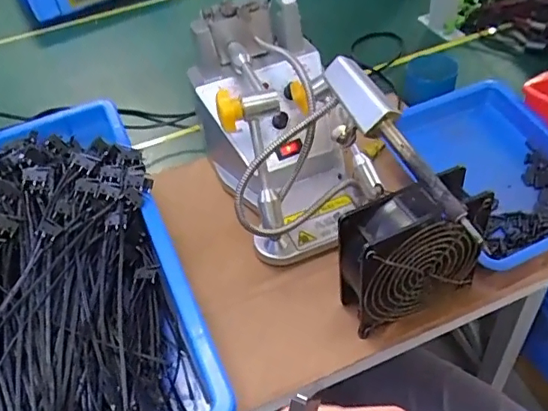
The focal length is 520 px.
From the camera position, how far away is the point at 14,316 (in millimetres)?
425

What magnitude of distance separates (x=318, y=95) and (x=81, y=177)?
0.239 metres

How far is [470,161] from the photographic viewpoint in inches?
24.86

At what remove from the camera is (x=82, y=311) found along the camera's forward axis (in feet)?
1.437

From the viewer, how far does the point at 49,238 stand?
44.6cm

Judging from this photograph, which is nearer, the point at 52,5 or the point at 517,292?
the point at 517,292

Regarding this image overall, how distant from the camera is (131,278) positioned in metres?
0.478

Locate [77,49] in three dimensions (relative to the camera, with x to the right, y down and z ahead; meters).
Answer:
(-0.345, -0.274, 0.928)

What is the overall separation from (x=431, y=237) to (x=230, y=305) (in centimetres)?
20.1

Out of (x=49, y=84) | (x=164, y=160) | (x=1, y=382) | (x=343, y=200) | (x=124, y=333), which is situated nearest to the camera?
(x=1, y=382)

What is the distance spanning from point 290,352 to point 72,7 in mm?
815

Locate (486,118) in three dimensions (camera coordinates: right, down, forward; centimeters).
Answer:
(24.8, -10.2, 60.4)

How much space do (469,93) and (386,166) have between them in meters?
0.140

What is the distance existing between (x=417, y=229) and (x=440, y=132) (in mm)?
264

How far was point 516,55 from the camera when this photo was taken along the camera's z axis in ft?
2.462

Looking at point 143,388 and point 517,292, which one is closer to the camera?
point 143,388

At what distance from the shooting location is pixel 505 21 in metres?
0.770

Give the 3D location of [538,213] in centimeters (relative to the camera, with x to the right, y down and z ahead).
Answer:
(25.9, 0.8, 50.8)

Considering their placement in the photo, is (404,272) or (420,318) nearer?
(404,272)

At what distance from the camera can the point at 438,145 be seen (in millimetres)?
622

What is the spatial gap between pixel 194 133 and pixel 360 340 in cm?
36.1

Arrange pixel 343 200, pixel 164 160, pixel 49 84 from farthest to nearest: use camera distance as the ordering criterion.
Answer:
1. pixel 49 84
2. pixel 164 160
3. pixel 343 200

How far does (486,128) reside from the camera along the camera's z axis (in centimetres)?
60.9
